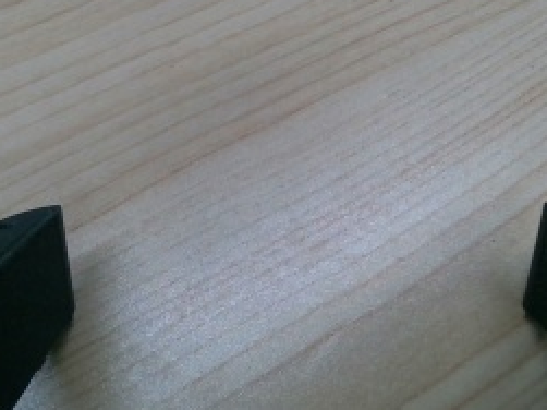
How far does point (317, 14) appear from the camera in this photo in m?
0.154

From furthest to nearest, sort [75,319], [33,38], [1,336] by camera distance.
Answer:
[33,38] → [75,319] → [1,336]

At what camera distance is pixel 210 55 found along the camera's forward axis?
0.479ft

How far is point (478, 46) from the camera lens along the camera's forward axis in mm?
155

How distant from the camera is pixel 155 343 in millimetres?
111

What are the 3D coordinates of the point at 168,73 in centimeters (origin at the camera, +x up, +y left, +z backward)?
(4.0, 3.2, -14.3)

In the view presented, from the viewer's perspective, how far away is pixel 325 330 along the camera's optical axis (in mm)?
115

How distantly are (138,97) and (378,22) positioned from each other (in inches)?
3.19

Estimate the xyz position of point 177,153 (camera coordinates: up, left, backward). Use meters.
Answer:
(0.014, 0.027, -0.131)

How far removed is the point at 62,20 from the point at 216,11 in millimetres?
50

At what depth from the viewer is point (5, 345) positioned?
0.068m

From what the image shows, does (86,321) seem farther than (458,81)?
No

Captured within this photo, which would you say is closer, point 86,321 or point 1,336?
point 1,336

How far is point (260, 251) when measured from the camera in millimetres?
122

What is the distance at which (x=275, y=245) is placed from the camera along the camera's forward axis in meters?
0.123

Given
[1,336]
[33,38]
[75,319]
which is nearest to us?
[1,336]

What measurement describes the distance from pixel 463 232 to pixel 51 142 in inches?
4.54

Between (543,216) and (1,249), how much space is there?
9.6 centimetres

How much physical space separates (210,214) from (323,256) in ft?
0.103

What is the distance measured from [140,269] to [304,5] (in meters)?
0.100

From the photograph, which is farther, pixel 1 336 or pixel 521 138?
pixel 521 138

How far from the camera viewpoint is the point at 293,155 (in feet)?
0.439

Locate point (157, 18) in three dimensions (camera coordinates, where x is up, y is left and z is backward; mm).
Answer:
(61, 38, -151)
